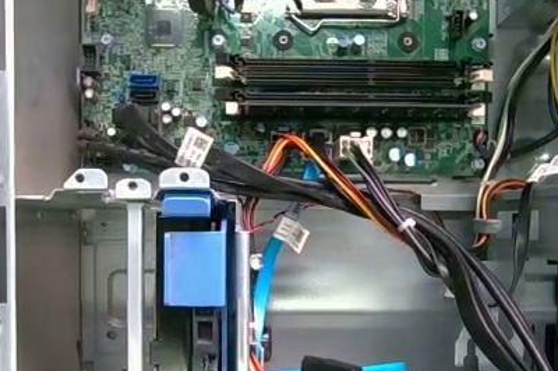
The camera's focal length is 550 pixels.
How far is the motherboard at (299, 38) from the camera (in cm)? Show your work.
True span ≈ 24.3 cm
Edges: (83, 38), (488, 38)
Apparent span = 488 - 83 = 405 px
Distance = focal length · true span / apparent span = 550 · 24.3 / 405 = 33.0 cm
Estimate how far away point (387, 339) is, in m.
0.352
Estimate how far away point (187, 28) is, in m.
0.327
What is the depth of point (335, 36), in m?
0.329
